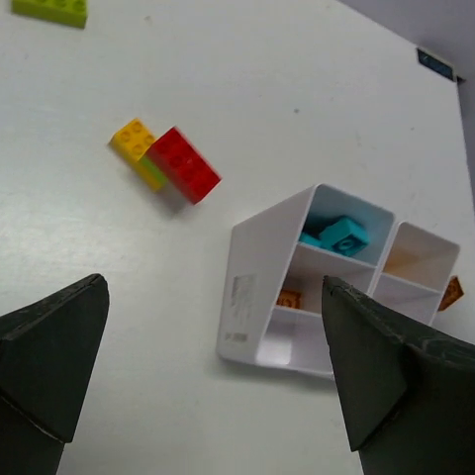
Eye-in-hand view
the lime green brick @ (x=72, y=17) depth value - 362 mm
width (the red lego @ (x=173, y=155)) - 34 mm
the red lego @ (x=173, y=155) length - 62 mm
